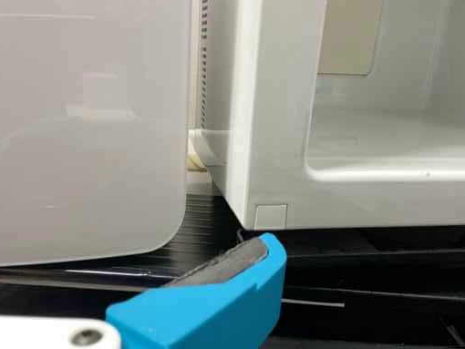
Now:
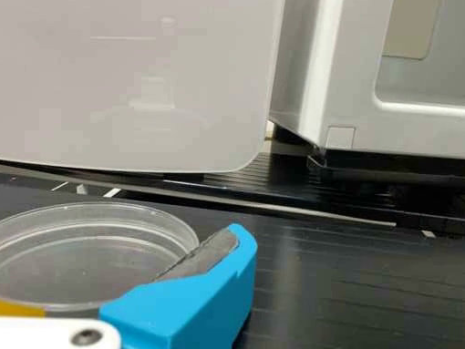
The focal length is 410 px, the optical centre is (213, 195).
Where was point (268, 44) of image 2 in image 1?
[174, 111]
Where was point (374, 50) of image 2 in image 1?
[299, 116]
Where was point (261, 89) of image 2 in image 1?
[172, 163]
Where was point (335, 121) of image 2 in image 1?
[263, 199]
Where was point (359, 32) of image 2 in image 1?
[279, 97]
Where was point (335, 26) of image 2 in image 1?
[249, 92]
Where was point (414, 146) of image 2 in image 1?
[357, 218]
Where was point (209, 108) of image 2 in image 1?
[111, 190]
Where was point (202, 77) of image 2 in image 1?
[97, 155]
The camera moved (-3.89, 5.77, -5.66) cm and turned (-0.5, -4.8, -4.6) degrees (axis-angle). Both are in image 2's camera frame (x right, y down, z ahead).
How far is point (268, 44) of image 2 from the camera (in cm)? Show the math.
Match in image 1: (174, 111)
Lens distortion: small
Without the rotation = (174, 111) rotated by (0.5, 4.8, 4.6) degrees = (215, 106)
Disparity in y = 106 - 44 = 62 px
Pixels from centre = 106 - 195 = -89 px
Depth = (focal length * move down - pixels from centre * move ahead) / disparity = (410 * 5.77 - (-89) * (-5.66)) / 62 = (2365.7 - 503.74) / 62 = 1861.96 / 62 = 30.0 cm
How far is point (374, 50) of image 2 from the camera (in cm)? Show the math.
Match in image 1: (299, 116)
Lens distortion: small
Without the rotation = (299, 116) rotated by (0.5, 4.8, 4.6) degrees = (342, 119)
Disparity in y = 119 - 50 = 69 px
Pixels from centre = 119 - 195 = -76 px
Depth = (focal length * move down - pixels from centre * move ahead) / disparity = (410 * 5.77 - (-76) * (-5.66)) / 69 = (2365.7 - 430.16) / 69 = 1935.54 / 69 = 28.1 cm
